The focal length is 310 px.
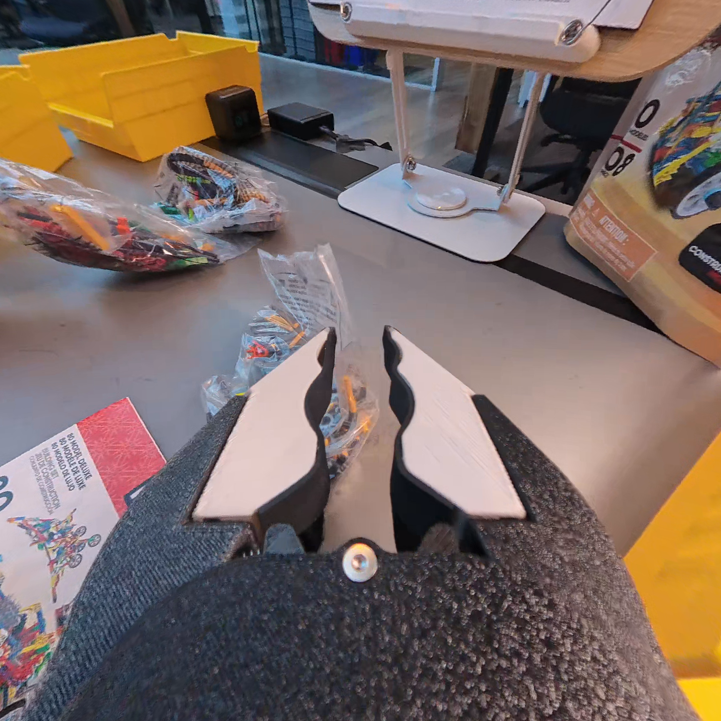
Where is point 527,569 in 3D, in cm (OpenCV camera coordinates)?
(2.9, 3.7, 5.4)

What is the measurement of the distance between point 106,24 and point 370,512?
4.06m

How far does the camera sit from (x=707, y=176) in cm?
21.9

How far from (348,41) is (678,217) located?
1.083ft

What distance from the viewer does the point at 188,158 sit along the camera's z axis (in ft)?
1.01

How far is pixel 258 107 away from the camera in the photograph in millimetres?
588

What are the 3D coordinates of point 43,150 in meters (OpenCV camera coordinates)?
(-0.443, -0.292, 0.442)

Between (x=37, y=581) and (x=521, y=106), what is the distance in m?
4.09

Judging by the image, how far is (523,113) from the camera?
2.83m

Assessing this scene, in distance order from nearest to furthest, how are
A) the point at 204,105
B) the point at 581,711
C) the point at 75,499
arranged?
the point at 581,711 → the point at 75,499 → the point at 204,105

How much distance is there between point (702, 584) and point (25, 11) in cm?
475.6

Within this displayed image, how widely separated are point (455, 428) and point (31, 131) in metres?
0.66

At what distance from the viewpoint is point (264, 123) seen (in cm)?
58.4

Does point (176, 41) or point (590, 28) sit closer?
point (590, 28)

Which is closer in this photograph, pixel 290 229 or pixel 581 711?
pixel 581 711

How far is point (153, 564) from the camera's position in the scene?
0.180 feet

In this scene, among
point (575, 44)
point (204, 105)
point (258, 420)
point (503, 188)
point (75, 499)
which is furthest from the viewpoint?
point (204, 105)

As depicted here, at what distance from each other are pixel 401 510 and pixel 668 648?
0.08 m

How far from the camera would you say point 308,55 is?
412.6 centimetres

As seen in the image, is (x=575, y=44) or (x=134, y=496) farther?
(x=575, y=44)

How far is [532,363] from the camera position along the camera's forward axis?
241mm

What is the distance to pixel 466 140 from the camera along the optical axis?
7.203 ft

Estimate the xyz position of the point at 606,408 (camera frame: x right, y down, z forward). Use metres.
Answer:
(0.173, 0.034, 0.216)
